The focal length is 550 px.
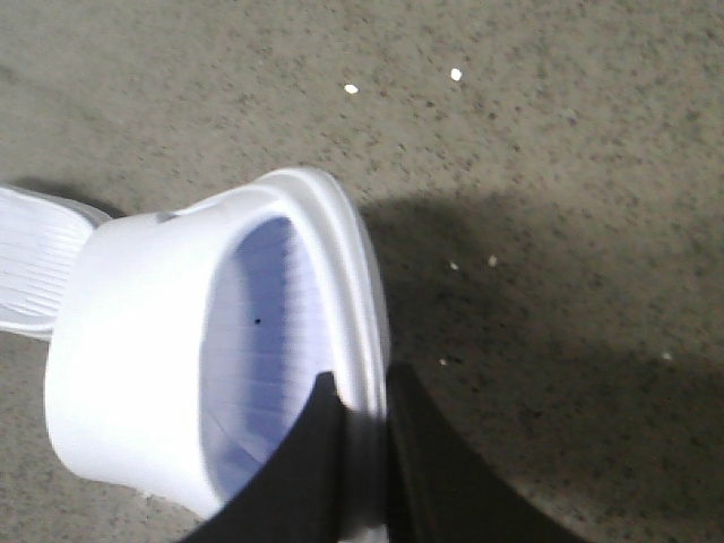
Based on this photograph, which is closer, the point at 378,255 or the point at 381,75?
the point at 378,255

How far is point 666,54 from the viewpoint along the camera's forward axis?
202 millimetres

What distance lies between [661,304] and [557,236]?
4.2cm

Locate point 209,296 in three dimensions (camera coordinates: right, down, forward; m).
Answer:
(-0.035, 0.008, 0.123)

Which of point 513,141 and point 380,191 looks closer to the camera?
point 513,141

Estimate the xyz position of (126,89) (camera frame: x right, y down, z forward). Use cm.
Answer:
(-17.4, -12.3, 40.4)

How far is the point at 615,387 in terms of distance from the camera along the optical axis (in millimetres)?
178

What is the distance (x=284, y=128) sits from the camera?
11.89 inches

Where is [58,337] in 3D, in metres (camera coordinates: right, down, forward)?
(-0.076, 0.019, 0.138)

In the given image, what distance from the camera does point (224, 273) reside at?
0.139 metres

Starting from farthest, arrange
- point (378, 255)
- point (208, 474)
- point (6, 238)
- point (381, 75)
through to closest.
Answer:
1. point (6, 238)
2. point (381, 75)
3. point (378, 255)
4. point (208, 474)

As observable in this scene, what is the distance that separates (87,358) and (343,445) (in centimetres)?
7.9

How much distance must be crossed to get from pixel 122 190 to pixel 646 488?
1.102 ft

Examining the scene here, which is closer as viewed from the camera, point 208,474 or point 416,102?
point 208,474

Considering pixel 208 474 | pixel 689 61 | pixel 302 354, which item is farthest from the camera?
pixel 689 61

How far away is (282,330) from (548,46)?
165 mm

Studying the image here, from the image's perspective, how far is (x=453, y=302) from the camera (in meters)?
0.218

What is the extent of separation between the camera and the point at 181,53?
37.8 cm

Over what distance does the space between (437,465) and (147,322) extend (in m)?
0.080

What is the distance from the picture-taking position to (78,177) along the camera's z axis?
0.405 meters

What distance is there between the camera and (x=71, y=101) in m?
0.446

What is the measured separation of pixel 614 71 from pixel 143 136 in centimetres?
29.4

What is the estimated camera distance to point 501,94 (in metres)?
0.234
